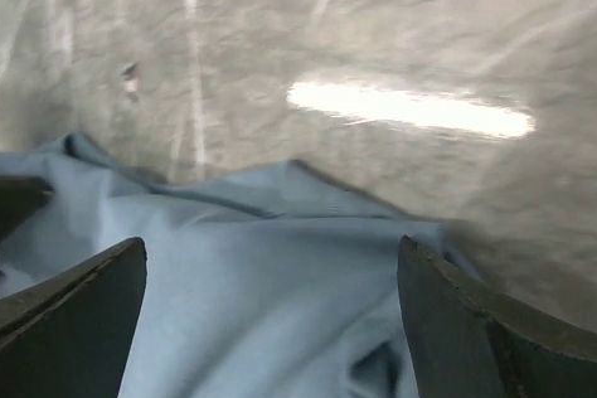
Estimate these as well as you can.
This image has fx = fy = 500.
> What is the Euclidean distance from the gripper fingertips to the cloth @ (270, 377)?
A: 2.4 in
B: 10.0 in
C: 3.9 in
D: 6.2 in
A
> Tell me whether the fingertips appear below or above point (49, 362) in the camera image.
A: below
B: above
B
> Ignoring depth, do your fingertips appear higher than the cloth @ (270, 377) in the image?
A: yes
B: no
A
